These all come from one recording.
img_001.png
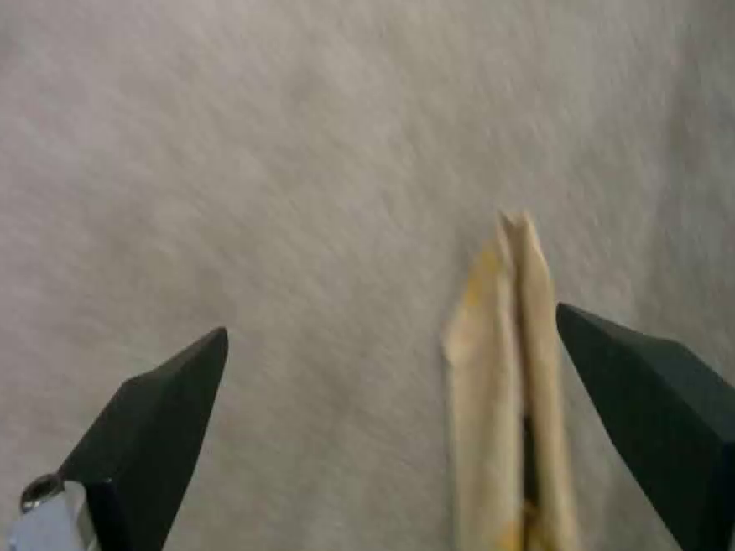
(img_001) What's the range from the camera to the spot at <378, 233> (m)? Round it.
~0.31 m

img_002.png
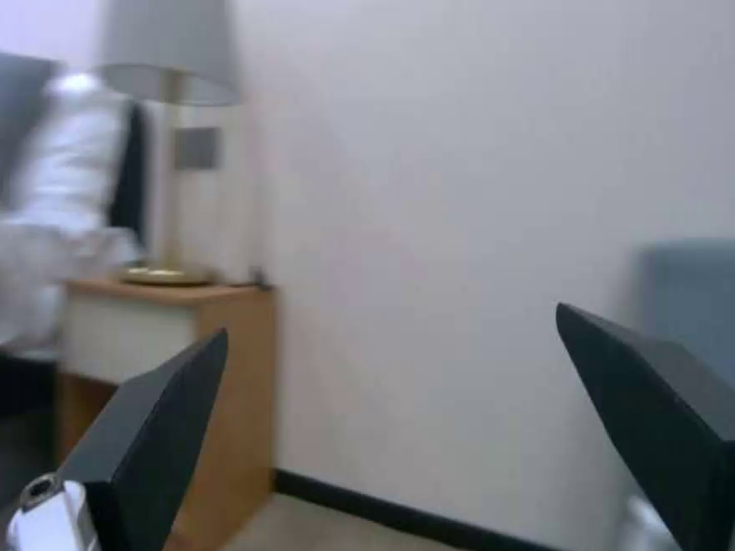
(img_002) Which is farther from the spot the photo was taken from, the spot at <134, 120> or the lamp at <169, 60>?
The spot at <134, 120>

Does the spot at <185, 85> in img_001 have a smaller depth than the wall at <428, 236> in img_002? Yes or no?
Yes

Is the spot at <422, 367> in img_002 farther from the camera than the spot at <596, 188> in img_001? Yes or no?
Yes

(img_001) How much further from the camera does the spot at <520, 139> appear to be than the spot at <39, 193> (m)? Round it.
~0.07 m

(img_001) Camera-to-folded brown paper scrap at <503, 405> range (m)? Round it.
~0.24 m

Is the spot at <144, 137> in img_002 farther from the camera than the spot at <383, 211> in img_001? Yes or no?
Yes

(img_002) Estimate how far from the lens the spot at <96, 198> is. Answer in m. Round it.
~1.12 m

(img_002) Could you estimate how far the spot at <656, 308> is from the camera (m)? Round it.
~0.72 m

